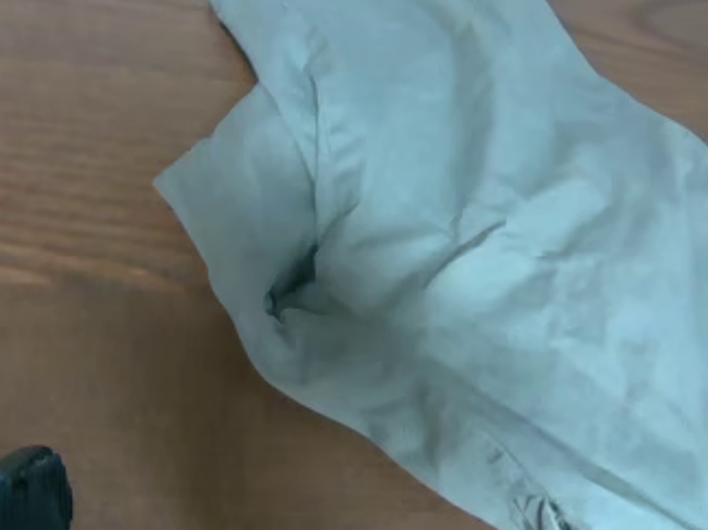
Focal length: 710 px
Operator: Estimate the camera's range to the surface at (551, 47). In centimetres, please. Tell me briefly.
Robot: The distance between the lens and the surface at (551, 47) is 45cm.
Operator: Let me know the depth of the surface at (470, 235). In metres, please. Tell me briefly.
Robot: The surface at (470, 235) lies at roughly 0.38m from the camera.
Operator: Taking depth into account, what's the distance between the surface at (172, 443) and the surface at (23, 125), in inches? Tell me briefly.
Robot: The surface at (172, 443) and the surface at (23, 125) sit about 8in from each other.
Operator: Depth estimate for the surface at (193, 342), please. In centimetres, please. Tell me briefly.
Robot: The estimated depth of the surface at (193, 342) from the camera is 34cm.
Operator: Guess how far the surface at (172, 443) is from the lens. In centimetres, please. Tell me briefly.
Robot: The estimated depth of the surface at (172, 443) from the camera is 32cm.
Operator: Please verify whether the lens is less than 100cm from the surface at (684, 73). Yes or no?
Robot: Yes
